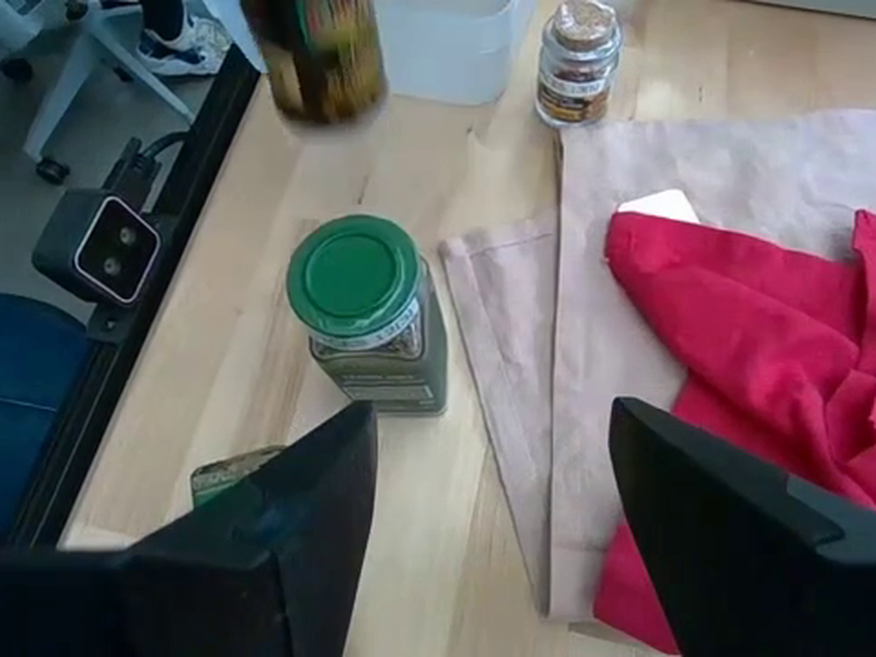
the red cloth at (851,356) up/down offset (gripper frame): Down by 42 millimeters.
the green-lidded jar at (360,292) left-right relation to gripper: Left.
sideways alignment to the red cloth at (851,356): Right by 164 millimeters.
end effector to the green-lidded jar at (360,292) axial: 85 millimeters.
